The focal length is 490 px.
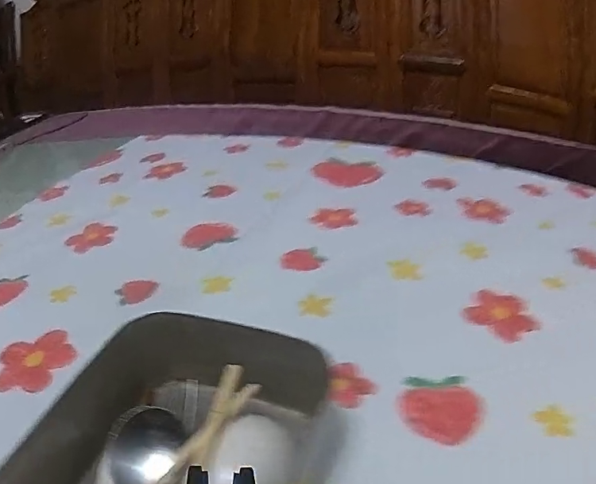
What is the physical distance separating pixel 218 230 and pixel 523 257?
27.9 cm

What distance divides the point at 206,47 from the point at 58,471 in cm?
138.2

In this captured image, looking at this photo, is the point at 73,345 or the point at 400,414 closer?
the point at 400,414

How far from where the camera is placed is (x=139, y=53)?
1.47 meters

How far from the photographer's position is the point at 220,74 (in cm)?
138.7

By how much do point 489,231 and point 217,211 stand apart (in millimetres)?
267

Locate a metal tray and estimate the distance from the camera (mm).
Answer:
[30, 464], 186 mm

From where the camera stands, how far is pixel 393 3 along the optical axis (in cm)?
115.2

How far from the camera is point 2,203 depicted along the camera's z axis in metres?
0.60

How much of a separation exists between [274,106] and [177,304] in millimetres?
1010

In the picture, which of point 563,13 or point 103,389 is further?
point 563,13

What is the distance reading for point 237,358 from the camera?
0.26 meters

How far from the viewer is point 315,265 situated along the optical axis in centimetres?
39.6

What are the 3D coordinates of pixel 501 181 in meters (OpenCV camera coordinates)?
(0.240, -0.082, 0.546)

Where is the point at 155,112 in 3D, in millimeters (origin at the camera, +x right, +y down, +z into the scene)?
(-404, -401, 1389)

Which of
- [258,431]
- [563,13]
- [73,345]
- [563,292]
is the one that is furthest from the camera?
[563,13]

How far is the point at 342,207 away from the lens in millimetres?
486

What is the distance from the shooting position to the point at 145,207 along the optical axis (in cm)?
51.7
